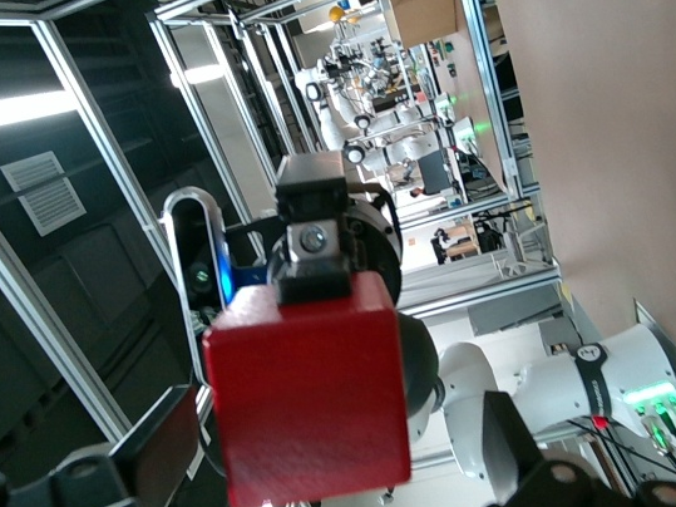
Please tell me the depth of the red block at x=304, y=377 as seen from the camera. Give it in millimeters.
149 mm
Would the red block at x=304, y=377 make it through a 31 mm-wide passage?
no
